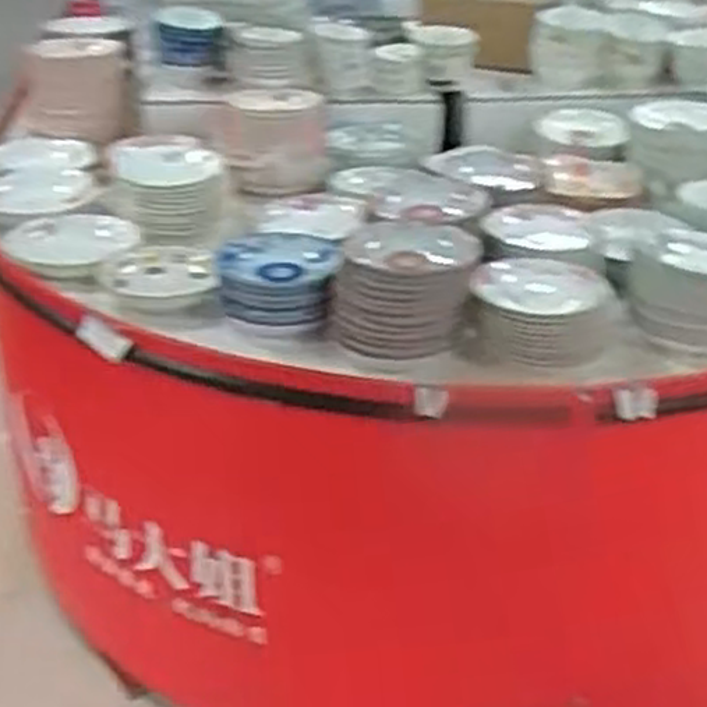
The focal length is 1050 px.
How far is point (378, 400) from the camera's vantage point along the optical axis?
53.51 inches

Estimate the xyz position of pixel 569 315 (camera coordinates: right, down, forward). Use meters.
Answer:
(0.292, -0.051, 1.410)

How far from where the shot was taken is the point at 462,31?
2.18 metres

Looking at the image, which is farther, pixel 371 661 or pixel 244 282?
pixel 371 661

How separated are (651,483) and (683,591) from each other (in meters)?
0.26

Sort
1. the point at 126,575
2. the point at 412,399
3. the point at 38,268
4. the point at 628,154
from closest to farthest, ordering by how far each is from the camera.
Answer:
the point at 412,399
the point at 38,268
the point at 126,575
the point at 628,154

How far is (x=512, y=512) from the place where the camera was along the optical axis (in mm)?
1472

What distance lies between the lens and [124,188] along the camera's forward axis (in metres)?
1.73

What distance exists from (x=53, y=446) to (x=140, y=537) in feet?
0.73

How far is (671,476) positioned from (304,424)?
0.51 metres

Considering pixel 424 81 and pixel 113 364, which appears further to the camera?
pixel 424 81

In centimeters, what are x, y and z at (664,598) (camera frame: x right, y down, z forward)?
(46.9, 36.9, 159.4)

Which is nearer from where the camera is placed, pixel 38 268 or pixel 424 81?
pixel 38 268

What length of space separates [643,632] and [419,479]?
1.529 feet

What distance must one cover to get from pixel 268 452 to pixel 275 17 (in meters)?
1.19

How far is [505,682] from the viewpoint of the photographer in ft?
5.41

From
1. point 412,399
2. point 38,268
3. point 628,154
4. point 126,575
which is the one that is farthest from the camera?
point 628,154

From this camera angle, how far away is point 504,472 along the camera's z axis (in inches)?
56.06

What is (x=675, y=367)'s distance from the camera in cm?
138.5

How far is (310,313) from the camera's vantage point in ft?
4.76

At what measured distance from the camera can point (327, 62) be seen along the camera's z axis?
2.00 m

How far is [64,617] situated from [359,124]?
1.06 meters

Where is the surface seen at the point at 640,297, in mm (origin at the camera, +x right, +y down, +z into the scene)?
(409, -79, 1483)
